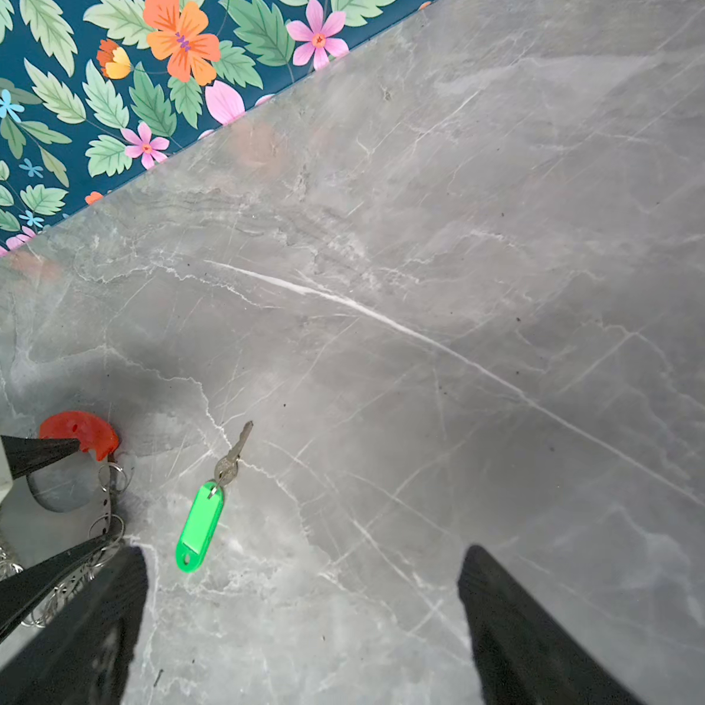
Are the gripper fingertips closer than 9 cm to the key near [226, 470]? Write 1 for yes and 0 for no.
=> 0
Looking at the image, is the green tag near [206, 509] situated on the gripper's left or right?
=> Left for the green tag near [206, 509].
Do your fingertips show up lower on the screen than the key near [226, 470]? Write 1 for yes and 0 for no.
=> 1.
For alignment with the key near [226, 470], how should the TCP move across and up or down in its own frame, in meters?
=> You'd move 0.04 m left and 0.09 m down.
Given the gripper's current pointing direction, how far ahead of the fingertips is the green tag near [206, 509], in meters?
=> 0.11 m forward.
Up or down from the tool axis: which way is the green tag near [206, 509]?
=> It's down in the gripper's frame.
